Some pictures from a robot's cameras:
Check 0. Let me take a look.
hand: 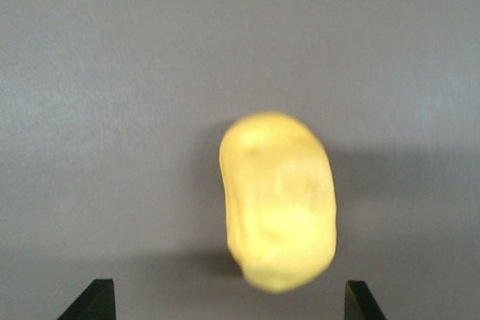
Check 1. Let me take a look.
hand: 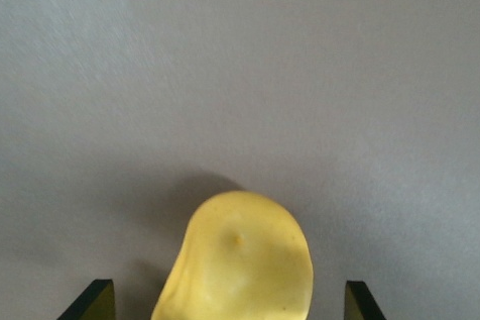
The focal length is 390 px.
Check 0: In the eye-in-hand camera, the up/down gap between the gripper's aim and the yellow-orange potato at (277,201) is 0.04 m up.
